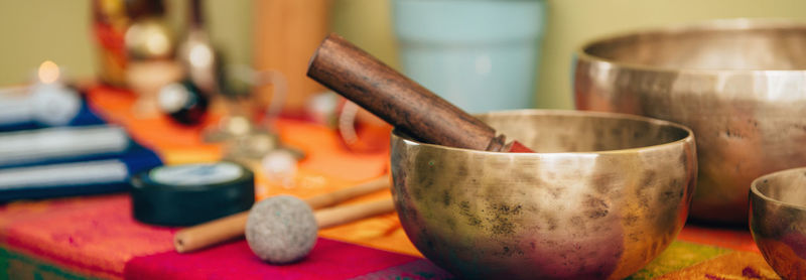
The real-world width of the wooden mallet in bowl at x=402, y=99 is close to 29 mm.
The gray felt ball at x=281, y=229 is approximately 46 mm in width.
